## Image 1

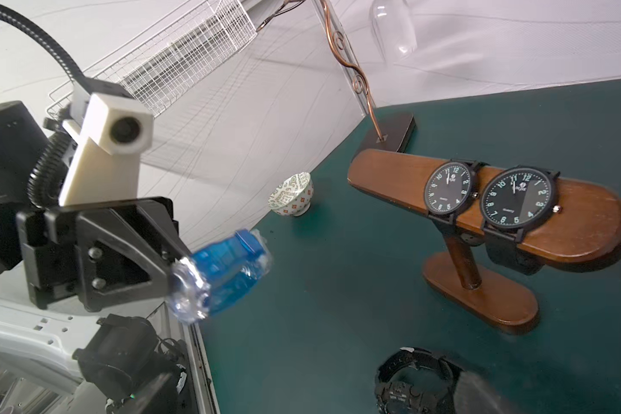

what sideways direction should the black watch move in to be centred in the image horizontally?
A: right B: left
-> B
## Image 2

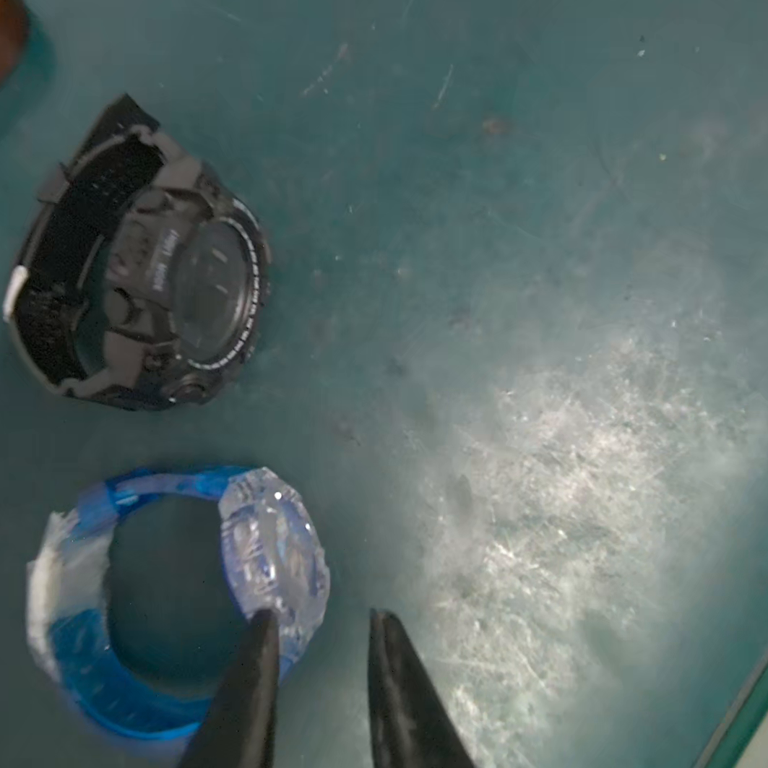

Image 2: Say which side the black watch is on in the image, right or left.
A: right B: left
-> B
